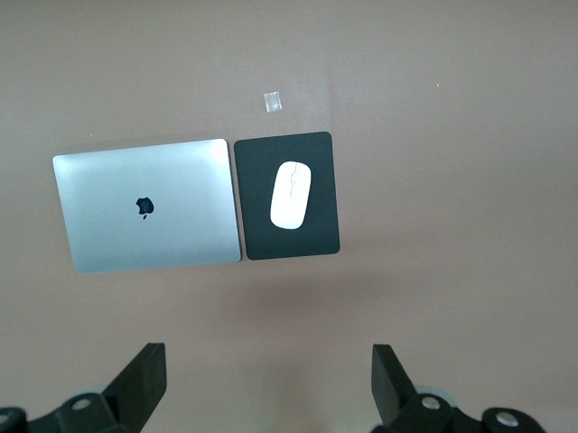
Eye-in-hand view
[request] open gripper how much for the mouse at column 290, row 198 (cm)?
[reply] Around 6.0 centimetres
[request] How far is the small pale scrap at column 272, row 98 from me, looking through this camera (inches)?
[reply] Around 22.2 inches
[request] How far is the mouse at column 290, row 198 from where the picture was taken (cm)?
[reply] Around 58.6 centimetres
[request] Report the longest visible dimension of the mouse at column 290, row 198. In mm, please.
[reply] Around 114 millimetres
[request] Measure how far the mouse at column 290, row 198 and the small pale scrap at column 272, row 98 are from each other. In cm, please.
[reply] Around 16.5 centimetres
